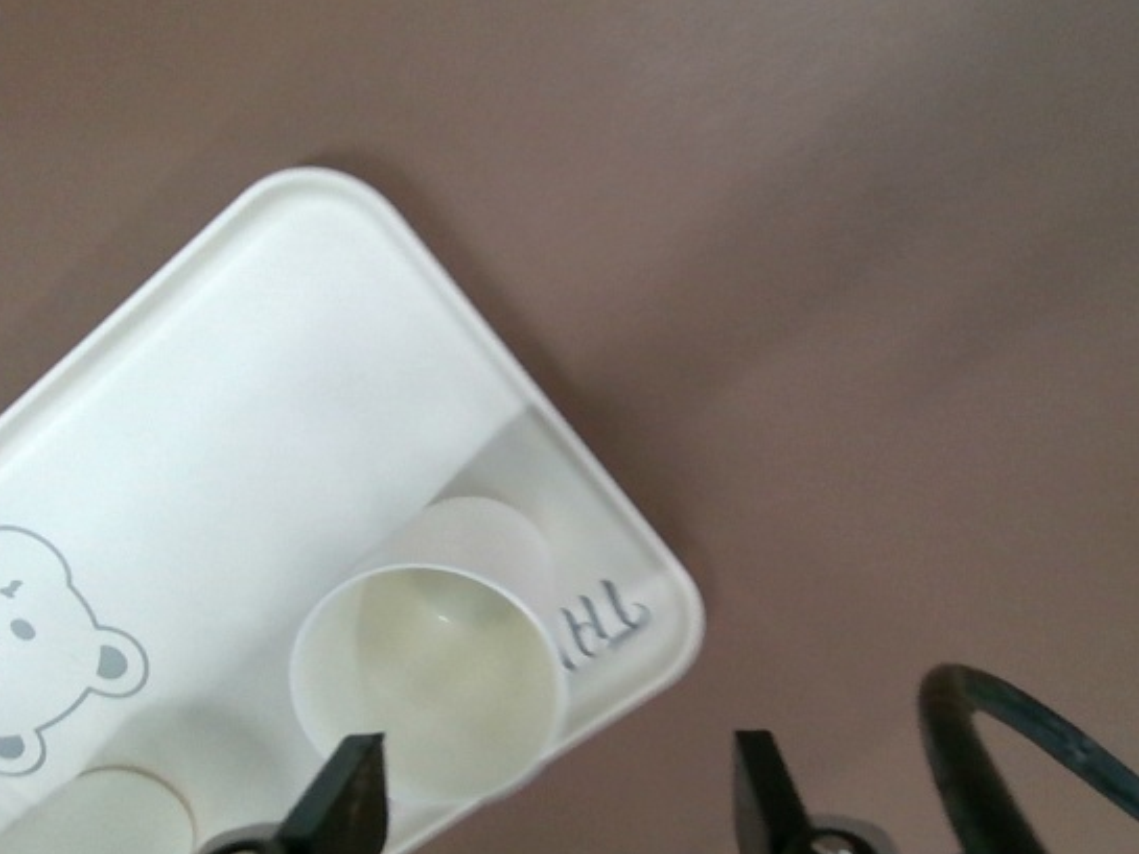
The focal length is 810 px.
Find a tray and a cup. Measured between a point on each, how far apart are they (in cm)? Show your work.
Tray: at (301, 385), depth ≈ 28.0 cm
Cup: at (431, 652), depth ≈ 29.9 cm
Difference in the image plane ≈ 10.5 cm
Depth difference = 29.9 - 28.0 = 1.9 cm
Total distance = sqrt(difference in the image plane^2 + depth difference^2) = sqrt(10.5^2 + 1.9^2) = 10.7 cm
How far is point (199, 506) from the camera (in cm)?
29.4
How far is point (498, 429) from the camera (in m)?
0.284
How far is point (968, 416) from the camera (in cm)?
28.6
